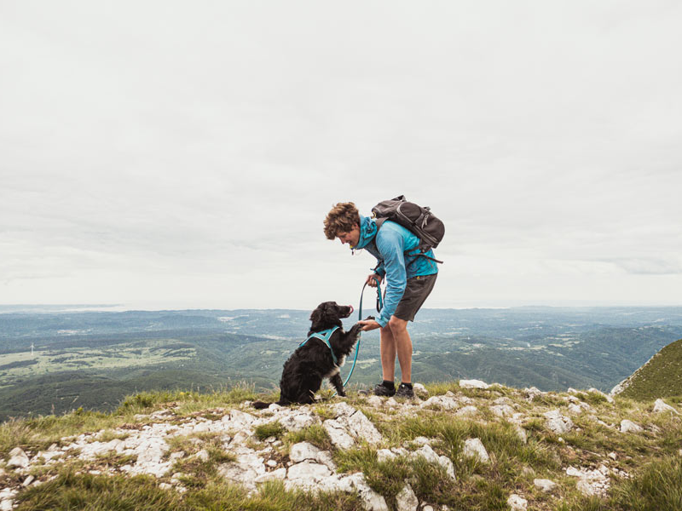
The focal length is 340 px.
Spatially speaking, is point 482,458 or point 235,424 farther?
point 235,424

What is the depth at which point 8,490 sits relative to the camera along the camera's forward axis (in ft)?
8.57

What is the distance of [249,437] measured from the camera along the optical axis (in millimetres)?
4230

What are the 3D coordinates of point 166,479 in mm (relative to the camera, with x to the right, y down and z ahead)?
(-1618, 2077, 3048)

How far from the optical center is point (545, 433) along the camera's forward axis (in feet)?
14.7

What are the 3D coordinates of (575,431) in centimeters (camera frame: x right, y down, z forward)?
(314, 238, 472)

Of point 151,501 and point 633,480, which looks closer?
point 151,501

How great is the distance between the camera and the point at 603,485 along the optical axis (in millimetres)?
3518

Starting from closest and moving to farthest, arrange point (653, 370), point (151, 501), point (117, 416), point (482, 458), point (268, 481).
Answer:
point (151, 501)
point (268, 481)
point (482, 458)
point (117, 416)
point (653, 370)

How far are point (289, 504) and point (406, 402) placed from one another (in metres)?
3.90

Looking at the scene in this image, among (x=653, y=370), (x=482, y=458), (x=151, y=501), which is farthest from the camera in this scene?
(x=653, y=370)

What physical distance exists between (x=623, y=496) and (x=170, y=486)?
391cm

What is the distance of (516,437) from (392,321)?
248 centimetres

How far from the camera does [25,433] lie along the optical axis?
4054 mm

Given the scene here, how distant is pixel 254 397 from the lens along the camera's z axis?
714 cm

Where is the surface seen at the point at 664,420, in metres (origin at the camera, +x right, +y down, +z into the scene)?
(5.04, 2.59, 5.55)

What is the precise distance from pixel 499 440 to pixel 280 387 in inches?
161

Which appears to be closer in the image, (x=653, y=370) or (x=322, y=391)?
(x=322, y=391)

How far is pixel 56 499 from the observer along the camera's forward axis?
2.45m

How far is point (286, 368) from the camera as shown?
6.33 m

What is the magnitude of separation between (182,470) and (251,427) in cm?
129

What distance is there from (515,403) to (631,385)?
46.2 feet

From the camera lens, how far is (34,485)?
2608mm
